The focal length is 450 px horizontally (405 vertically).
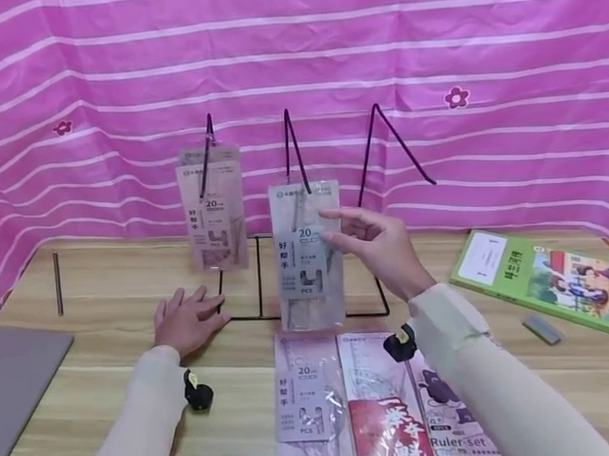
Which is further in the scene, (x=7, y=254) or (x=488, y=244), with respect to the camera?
(x=488, y=244)

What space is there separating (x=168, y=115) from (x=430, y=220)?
0.49 meters

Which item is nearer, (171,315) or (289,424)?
(289,424)

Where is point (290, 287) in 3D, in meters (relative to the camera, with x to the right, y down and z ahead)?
(-0.019, 0.084, 0.578)

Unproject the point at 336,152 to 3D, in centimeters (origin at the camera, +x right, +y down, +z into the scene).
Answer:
(4.7, -13.1, 72.2)

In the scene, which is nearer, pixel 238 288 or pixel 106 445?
pixel 106 445

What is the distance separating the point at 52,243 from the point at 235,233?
1.329ft

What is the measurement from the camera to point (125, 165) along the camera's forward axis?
72.7 centimetres

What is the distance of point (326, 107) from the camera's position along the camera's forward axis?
685mm

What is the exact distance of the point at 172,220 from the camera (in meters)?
0.79

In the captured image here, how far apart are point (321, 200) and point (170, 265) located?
1.147ft

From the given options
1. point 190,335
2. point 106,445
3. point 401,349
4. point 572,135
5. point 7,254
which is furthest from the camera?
point 572,135

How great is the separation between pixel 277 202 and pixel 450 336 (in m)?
0.24

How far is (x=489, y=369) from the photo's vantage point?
0.44 meters

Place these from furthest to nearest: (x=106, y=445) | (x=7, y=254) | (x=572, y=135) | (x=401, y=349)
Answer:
(x=572, y=135) > (x=7, y=254) > (x=401, y=349) > (x=106, y=445)

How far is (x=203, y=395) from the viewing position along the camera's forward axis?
545 mm

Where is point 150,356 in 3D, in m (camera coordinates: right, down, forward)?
(-0.182, 0.170, 0.513)

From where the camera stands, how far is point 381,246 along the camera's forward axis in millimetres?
523

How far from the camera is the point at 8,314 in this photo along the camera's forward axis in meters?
0.65

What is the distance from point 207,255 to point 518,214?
0.54m

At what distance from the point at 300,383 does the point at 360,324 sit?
14.0 centimetres

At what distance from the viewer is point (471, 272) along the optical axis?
0.77 m

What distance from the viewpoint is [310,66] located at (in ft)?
2.10
